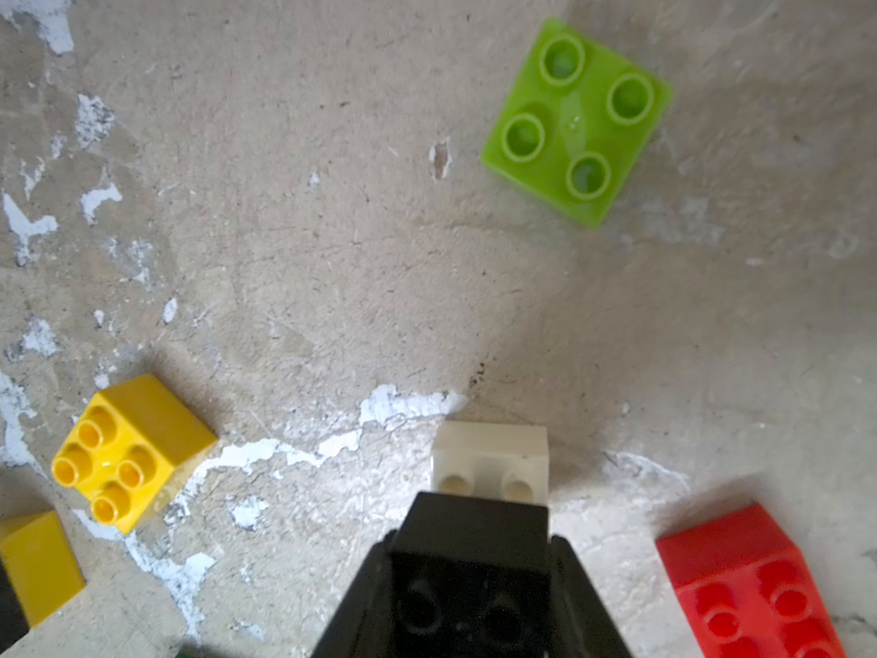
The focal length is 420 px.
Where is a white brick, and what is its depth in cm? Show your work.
Pixel: (490, 459)
Edge pixels: (432, 458), (549, 466)
Apparent size = sqrt((549 - 432)^2 + (466 - 458)^2) = 117 px
Real size ≈ 3.1 cm
Distance = focal length * real size / apparent size = 420 * 3.1 / 117 = 11.1 cm
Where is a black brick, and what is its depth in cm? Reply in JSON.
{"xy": [470, 606], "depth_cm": 7.9}
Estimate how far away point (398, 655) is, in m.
0.083
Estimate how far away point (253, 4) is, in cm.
11.9
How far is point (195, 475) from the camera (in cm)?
15.0
